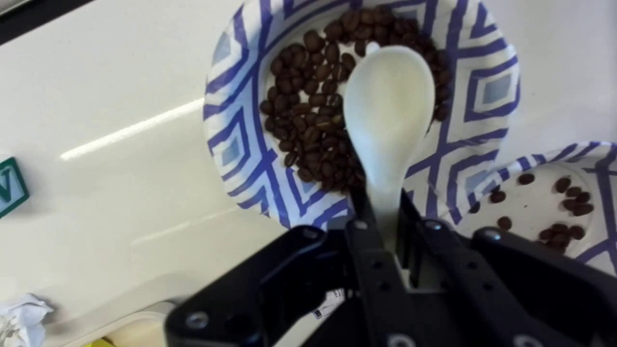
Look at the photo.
- Depth ordering question: the blue-patterned white bowl at pixel column 231, row 144 in front of the white plastic spoon at pixel column 390, row 100 relative to the camera?
- no
- Which is farther away in this picture, the spot at column 200, row 131 or the spot at column 370, row 33? Tell me briefly.
- It would be the spot at column 200, row 131.
- How far does the white plastic spoon at pixel column 390, row 100 sit from the blue-patterned white bowl at pixel column 231, row 144 in cm? Tell me briefly.
- Around 8.1 centimeters, point to point.
- The spot at column 522, row 205 — depth in cm? Tell me briefly.
- Roughly 23.8 centimeters from the viewpoint.
- how far behind the spot at column 406, row 114, depth-wise, is the spot at column 124, row 129 in cm? Tell me briefly.
- It's 6.5 centimeters farther away.
- which is nearer, the spot at column 534, row 85 or the spot at column 303, row 247
Tell me briefly.
- That would be the spot at column 303, row 247.
- how far apart the spot at column 406, row 114 and the spot at column 370, row 33
In cm, please. Tell me briefly.
- Roughly 5.5 centimeters in a straight line.
